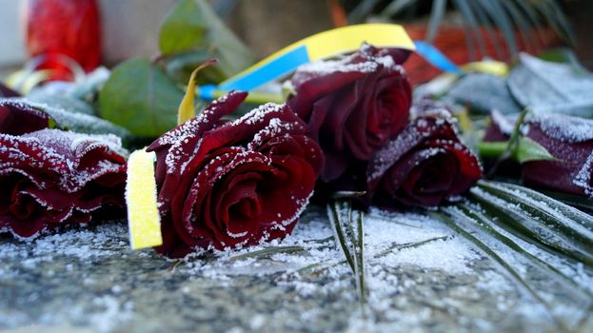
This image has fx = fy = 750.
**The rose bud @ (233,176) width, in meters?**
approximately 0.062 m

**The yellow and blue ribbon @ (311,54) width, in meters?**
approximately 0.012 m

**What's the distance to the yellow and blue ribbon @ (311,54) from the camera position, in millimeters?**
approximately 358 mm

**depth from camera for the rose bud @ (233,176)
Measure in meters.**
approximately 0.272 m

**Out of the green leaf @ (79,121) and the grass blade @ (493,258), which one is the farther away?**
the green leaf

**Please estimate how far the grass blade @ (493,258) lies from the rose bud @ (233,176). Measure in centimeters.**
approximately 9.7 cm

